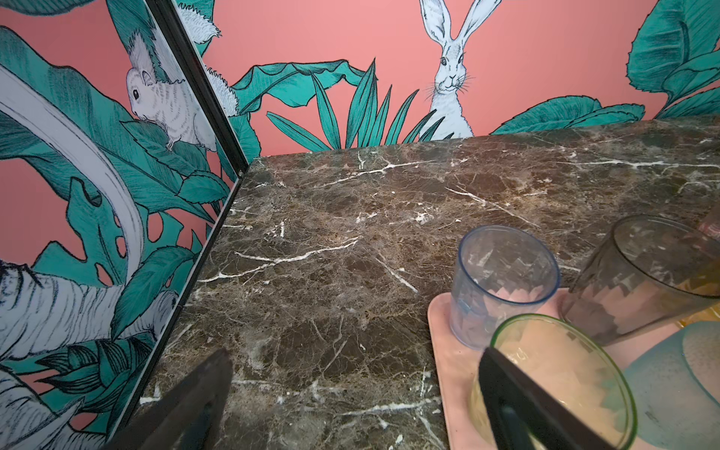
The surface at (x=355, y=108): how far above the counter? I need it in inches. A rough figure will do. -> approx. 4 in
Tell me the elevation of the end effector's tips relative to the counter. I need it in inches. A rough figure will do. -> approx. 10 in
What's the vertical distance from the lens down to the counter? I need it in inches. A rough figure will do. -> approx. 14 in
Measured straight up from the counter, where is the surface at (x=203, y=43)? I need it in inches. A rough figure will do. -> approx. 10 in
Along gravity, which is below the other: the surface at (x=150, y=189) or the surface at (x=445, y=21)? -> the surface at (x=150, y=189)
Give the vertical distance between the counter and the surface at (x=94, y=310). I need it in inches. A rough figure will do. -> approx. 3 in
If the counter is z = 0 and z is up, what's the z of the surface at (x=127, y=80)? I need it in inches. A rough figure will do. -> approx. 10 in
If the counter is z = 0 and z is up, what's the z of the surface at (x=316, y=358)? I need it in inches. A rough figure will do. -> approx. 0 in
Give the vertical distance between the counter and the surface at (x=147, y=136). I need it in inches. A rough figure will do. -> approx. 7 in
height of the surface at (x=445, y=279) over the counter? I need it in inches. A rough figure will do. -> approx. 0 in
